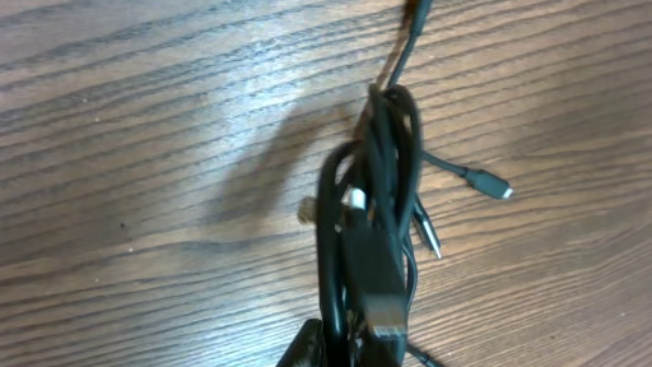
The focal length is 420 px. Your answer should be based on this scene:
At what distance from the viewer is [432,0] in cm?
21.9

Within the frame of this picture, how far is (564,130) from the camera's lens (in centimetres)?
26.0

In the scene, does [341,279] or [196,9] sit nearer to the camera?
[341,279]

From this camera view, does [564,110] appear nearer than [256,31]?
No

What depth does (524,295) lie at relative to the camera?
0.884 feet

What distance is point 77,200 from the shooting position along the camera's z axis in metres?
0.18

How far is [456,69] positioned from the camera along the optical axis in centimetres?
23.0

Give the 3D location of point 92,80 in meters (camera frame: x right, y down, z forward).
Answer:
(-0.097, -0.043, 0.178)

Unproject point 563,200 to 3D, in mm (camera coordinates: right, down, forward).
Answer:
(160, 12, 269)

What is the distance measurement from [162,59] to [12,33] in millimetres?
54

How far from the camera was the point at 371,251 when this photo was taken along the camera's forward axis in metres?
0.09

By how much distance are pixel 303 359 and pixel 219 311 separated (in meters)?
0.15

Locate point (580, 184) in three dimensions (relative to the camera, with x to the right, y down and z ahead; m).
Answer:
(0.173, 0.000, 0.271)

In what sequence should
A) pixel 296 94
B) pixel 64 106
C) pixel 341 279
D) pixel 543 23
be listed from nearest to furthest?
pixel 341 279 < pixel 64 106 < pixel 296 94 < pixel 543 23

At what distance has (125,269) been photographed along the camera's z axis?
0.19 meters

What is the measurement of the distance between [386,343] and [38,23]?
0.18m

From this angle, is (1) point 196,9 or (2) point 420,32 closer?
(1) point 196,9

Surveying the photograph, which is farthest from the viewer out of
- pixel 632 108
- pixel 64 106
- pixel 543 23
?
pixel 632 108

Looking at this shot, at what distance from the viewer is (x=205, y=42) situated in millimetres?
189

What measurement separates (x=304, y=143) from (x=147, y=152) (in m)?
0.07

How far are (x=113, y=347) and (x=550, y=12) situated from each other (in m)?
0.30

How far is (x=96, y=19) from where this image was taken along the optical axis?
17.5 cm

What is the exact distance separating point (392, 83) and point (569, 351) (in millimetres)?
240
